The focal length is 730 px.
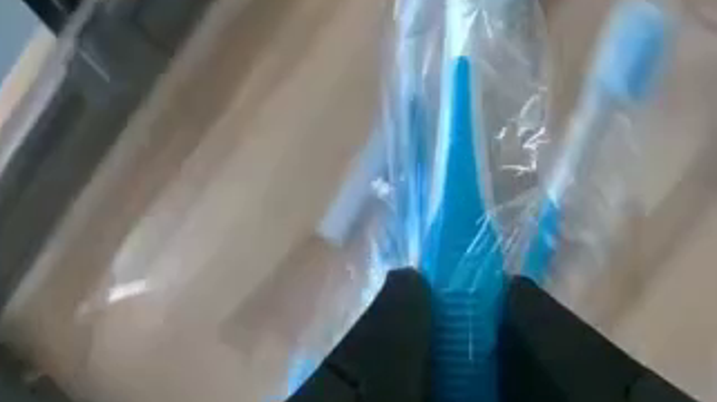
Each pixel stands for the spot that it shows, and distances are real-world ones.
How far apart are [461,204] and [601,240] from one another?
12.6 cm

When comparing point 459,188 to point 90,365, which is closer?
point 459,188

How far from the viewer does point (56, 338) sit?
0.24m

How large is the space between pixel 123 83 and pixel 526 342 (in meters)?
0.18

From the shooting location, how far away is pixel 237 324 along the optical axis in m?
0.23

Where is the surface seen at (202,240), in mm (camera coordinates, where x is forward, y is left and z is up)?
(233, 49, -12)

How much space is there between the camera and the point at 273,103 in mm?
225

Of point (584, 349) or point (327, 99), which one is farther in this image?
point (327, 99)

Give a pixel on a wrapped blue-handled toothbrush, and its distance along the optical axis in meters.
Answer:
(454,215), 0.102 meters

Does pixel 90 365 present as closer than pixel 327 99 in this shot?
No

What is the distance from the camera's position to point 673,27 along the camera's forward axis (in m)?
0.21

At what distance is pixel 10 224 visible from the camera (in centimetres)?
23.8

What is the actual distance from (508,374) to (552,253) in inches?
5.11

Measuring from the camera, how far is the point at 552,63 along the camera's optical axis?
0.695 feet

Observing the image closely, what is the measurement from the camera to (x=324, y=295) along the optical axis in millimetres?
221

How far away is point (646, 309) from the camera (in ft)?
0.70

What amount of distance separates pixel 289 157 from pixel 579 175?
88mm

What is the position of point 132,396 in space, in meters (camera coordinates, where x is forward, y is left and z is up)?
(0.240, 0.073, -0.064)
